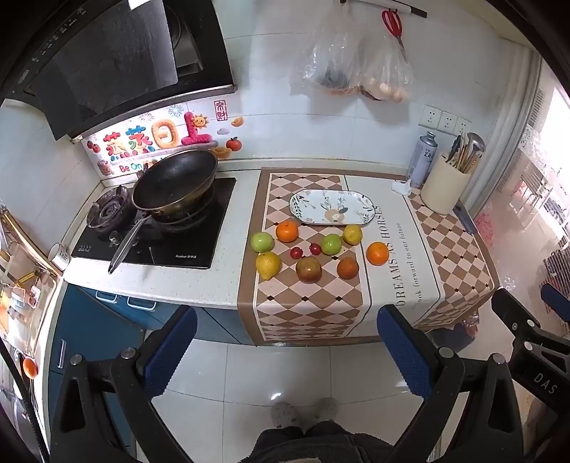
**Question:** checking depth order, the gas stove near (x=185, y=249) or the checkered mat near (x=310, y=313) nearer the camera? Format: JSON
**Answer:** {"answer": "checkered mat"}

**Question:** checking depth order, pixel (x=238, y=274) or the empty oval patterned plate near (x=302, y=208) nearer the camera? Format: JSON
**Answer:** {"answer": "pixel (x=238, y=274)"}

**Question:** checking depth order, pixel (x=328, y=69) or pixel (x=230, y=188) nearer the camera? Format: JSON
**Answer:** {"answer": "pixel (x=328, y=69)"}

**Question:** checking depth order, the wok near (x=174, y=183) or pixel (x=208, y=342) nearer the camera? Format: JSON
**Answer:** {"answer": "wok near (x=174, y=183)"}

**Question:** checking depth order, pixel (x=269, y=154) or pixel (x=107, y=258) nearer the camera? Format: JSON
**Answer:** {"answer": "pixel (x=107, y=258)"}

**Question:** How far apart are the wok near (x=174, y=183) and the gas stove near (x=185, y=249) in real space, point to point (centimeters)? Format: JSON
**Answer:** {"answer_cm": 26.9}

